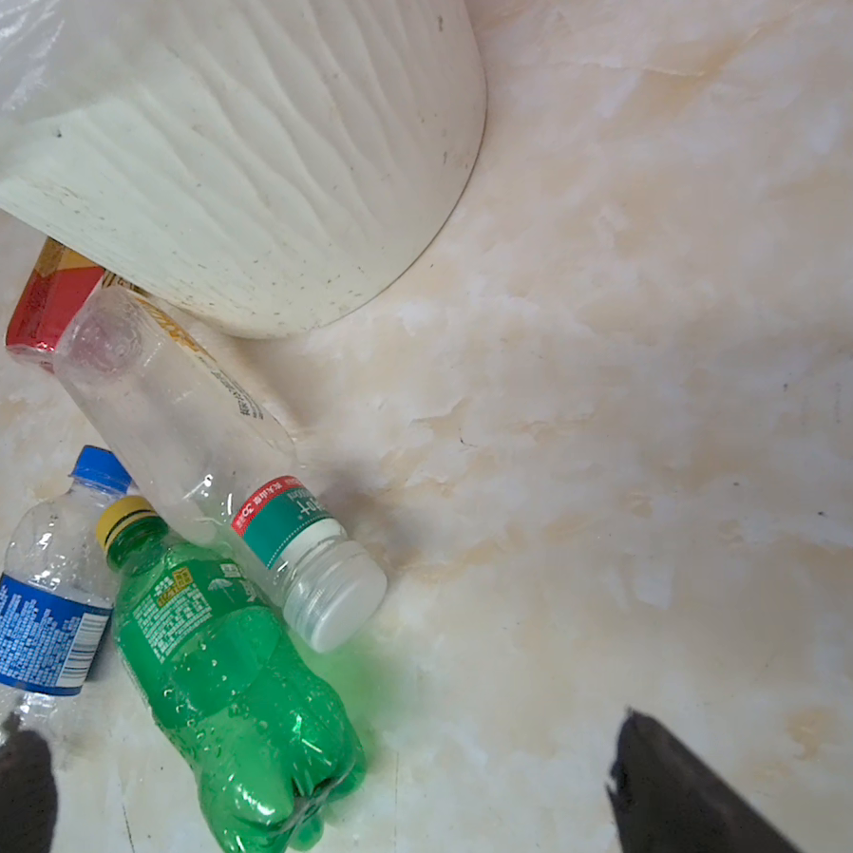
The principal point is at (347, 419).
**What is the position of the green bottle expressed in the camera frame? Axes: x right, y down, z forward. Answer in metres.**
(-0.033, 0.109, 0.237)

